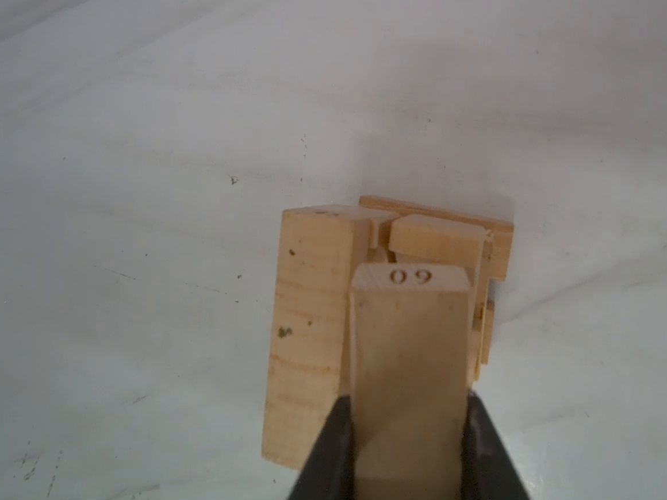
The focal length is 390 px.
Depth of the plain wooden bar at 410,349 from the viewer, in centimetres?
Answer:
approx. 8.0 centimetres
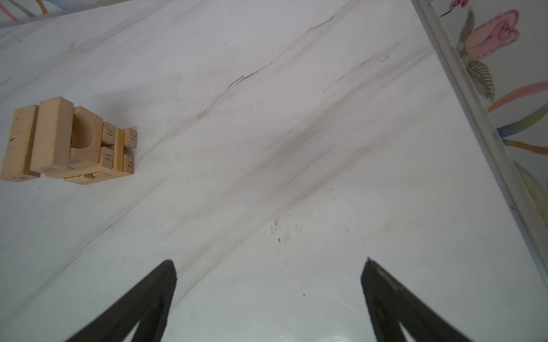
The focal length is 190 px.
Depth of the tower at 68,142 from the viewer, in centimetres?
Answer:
approx. 20.6 centimetres
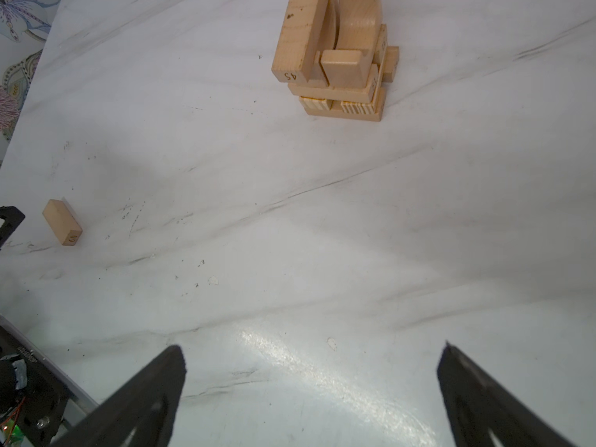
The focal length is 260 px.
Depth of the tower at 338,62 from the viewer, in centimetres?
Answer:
approx. 18.2 centimetres
